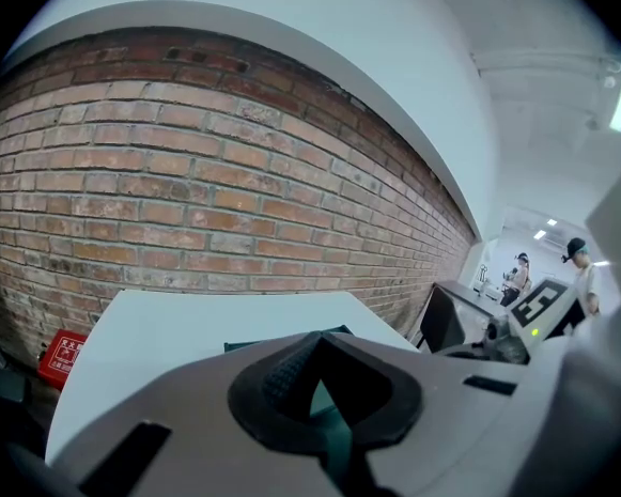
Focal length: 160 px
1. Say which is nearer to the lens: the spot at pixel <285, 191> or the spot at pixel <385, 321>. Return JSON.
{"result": "spot at pixel <285, 191>"}
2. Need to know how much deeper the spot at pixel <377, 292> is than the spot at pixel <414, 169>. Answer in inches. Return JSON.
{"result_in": 6.6}
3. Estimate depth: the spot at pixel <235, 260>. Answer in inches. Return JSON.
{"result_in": 17.1}
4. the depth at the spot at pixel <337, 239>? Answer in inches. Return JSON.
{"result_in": 22.5}
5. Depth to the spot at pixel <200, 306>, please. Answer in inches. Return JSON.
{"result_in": 14.6}
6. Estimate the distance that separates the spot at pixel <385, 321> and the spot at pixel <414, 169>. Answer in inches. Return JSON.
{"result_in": 37.8}
